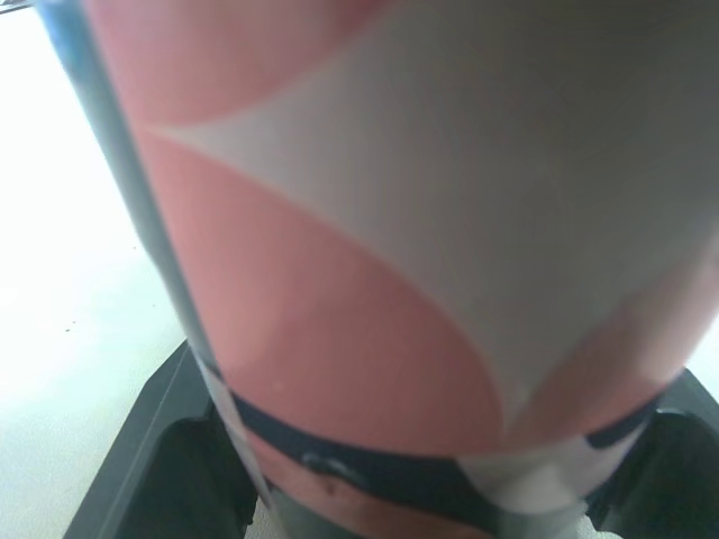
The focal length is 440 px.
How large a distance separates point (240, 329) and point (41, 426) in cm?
8.1

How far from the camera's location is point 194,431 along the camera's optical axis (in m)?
0.063

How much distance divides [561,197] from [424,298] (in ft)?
0.054

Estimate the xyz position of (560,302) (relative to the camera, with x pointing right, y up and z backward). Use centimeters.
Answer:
(2.1, -0.4, -4.7)

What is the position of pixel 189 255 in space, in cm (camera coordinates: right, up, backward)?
(-2.0, 0.2, -5.3)

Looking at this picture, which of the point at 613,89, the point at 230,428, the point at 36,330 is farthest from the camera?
the point at 36,330

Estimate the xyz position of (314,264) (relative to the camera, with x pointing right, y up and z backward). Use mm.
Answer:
(-5, 1, -46)

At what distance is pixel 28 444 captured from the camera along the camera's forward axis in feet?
0.320

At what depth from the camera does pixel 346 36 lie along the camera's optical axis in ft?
0.117

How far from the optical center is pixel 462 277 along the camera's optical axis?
0.045 meters

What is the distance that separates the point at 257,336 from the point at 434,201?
0.090 ft

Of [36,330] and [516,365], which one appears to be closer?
[516,365]

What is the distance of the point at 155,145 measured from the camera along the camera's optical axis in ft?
0.152

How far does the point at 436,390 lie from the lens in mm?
52

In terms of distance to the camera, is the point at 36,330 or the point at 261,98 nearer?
the point at 261,98

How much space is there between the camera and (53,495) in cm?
9.0

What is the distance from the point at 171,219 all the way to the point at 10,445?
0.281ft

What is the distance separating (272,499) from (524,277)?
0.165 feet

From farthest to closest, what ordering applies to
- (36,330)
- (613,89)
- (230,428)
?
(36,330) > (230,428) > (613,89)

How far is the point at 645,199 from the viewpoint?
0.140 feet

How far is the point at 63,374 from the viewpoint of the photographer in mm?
112

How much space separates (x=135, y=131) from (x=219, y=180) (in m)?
0.011
